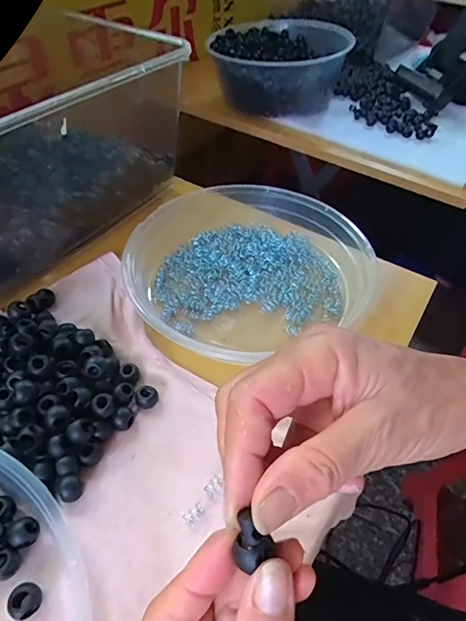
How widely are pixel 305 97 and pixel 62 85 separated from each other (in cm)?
37.5

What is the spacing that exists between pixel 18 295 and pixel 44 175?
0.126 m

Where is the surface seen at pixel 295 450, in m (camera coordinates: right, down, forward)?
(0.023, 0.053, 0.159)

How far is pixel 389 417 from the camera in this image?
164 millimetres

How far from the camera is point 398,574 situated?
2.255 ft

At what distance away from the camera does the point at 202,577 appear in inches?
6.20

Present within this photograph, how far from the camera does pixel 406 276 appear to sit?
0.391 metres

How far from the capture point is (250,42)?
27.11 inches

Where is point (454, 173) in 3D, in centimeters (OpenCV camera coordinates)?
(35.6, -22.0, 67.9)

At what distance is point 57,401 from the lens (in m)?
0.274

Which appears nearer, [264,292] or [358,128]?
[264,292]

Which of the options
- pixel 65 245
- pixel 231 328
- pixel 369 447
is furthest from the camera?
pixel 65 245

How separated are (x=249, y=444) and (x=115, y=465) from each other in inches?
5.68

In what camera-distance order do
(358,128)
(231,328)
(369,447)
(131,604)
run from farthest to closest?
1. (358,128)
2. (231,328)
3. (131,604)
4. (369,447)

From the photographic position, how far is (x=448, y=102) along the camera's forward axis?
709mm

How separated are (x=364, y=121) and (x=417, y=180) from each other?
15.2 cm

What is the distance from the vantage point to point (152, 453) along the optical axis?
0.904 ft

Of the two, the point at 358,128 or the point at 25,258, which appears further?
the point at 358,128

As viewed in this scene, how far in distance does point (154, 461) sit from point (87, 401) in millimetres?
59

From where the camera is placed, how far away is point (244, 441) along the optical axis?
160mm

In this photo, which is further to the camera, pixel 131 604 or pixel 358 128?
pixel 358 128

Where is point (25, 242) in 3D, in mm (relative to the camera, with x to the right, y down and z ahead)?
(-169, -55, 345)

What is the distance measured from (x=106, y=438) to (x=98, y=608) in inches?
3.59
